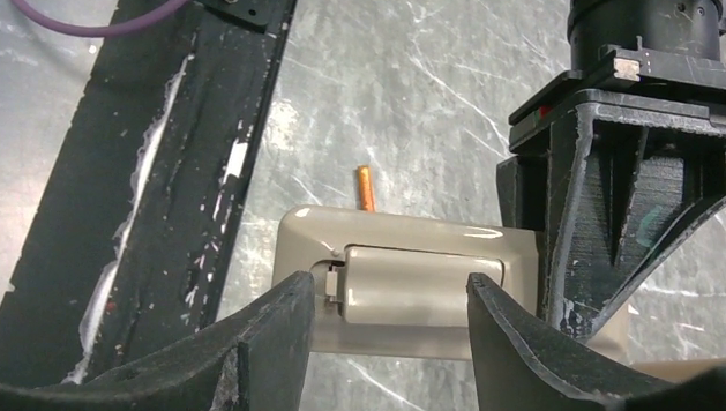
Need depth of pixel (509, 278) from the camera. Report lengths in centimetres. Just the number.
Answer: 16.9
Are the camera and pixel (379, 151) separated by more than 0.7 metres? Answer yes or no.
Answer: no
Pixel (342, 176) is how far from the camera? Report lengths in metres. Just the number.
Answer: 0.435
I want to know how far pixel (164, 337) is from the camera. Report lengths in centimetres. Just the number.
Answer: 35.0
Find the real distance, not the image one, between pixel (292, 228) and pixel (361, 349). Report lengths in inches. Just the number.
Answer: 1.8
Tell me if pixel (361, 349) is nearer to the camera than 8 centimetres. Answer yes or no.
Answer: no
